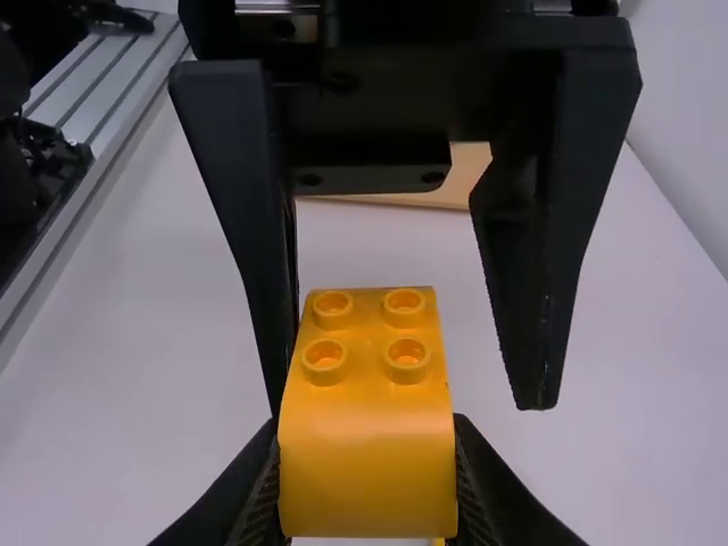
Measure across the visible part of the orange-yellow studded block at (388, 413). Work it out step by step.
True size ≈ 3.1 cm
Edge pixels: (279, 415), (451, 412)
Size in pixels = √((451 − 279)² + (415 − 412)²) = 172 px
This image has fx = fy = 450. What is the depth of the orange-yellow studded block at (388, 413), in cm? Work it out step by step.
Depth = focal length × true size / size in pixels = 450 × 3.1 / 172 = 8.1 cm
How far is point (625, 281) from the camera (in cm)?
45.6
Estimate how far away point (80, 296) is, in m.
0.373
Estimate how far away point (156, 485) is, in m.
0.284
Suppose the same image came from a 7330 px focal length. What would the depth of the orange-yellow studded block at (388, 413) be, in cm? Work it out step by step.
Depth = focal length × true size / size in pixels = 7330 × 3.1 / 172 = 132.1 cm
